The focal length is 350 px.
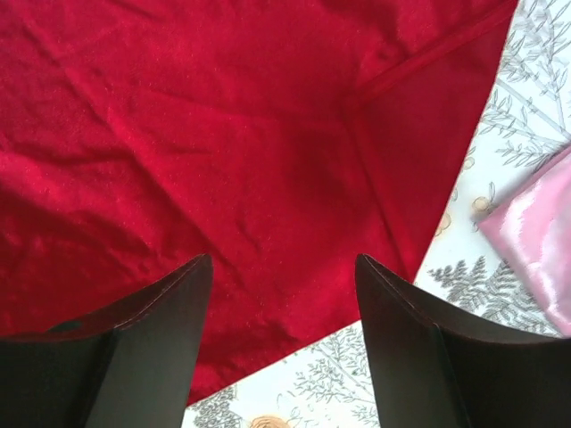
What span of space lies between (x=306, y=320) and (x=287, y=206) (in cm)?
8.5

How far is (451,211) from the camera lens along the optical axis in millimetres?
216

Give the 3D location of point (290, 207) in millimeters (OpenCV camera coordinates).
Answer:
(3, -7, 234)

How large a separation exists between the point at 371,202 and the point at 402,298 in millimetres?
133

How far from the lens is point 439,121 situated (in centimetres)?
20.2

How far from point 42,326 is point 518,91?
40.1 centimetres

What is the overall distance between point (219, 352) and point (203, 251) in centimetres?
8.6

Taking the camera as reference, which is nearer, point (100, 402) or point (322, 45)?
point (100, 402)

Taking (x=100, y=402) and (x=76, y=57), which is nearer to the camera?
(x=100, y=402)

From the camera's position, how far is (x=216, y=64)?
219 mm

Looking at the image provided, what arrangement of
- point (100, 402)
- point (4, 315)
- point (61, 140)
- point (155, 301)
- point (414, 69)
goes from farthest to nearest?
point (4, 315) > point (61, 140) > point (414, 69) > point (155, 301) > point (100, 402)

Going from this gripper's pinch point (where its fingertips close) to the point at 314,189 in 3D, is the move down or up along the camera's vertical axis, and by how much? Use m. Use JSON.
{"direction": "up", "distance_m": 0.038}

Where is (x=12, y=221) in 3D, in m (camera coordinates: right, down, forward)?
(-0.223, 0.003, 0.282)

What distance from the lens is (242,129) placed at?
0.227m

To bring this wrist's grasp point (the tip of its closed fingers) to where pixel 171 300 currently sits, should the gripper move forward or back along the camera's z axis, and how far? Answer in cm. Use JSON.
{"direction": "back", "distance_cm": 5.1}

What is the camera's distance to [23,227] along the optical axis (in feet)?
0.924

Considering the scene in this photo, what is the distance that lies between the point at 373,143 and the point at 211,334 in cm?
18.7

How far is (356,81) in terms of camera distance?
0.206 metres

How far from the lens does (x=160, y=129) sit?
238 millimetres

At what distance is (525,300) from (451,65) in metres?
0.153

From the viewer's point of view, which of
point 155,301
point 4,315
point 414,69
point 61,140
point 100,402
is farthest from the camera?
point 4,315

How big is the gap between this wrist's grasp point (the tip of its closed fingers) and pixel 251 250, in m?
0.102

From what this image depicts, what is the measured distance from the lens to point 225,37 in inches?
8.41

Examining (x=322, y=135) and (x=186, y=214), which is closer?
(x=322, y=135)

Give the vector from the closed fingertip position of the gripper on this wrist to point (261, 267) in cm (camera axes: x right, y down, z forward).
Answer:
(-1.6, 1.6, 10.1)

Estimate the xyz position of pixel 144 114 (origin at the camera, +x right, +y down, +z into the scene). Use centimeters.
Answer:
(-9.6, -7.0, 23.7)

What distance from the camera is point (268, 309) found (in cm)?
25.8
